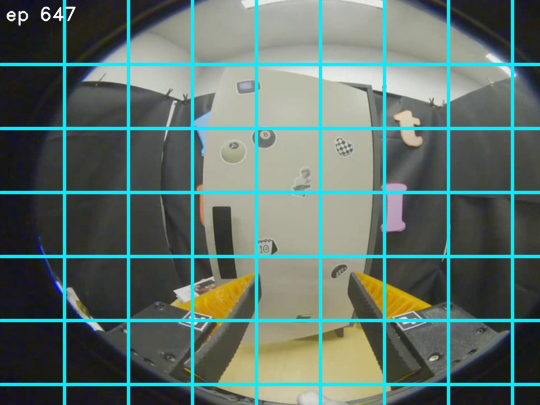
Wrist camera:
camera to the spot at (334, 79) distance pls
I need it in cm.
88.2

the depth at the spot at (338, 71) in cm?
87.1

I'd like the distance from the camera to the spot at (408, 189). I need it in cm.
80.7

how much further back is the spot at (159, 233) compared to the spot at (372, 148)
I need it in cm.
69.0

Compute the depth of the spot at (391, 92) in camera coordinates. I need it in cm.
78.0

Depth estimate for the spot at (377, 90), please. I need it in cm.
79.7

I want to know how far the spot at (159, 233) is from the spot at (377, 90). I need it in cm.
179.8

